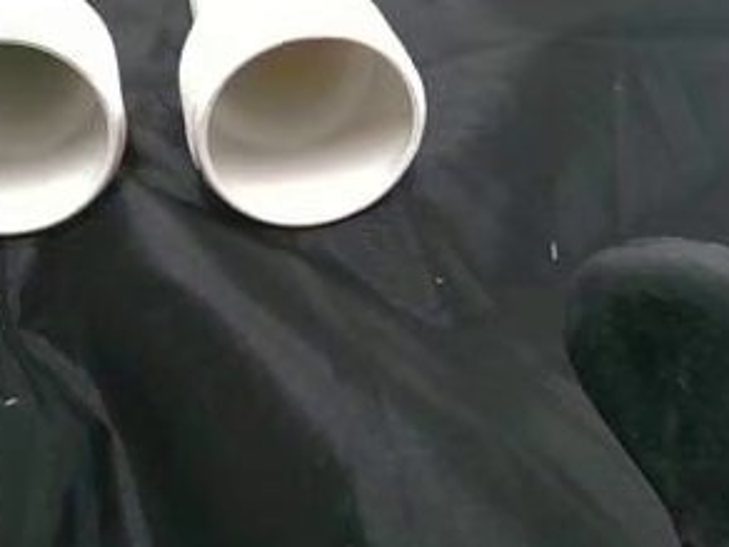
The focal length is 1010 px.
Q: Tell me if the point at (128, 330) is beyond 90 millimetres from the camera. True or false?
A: True.
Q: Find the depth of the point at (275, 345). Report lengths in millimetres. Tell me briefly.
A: 168 millimetres.
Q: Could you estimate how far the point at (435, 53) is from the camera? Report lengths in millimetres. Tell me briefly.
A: The camera is 255 millimetres from the point at (435, 53).
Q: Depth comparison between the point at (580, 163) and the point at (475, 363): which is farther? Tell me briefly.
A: Looks like the point at (580, 163).
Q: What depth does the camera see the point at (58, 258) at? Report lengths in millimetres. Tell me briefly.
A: Around 180 millimetres.
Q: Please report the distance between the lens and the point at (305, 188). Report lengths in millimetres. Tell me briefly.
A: That's 202 millimetres.
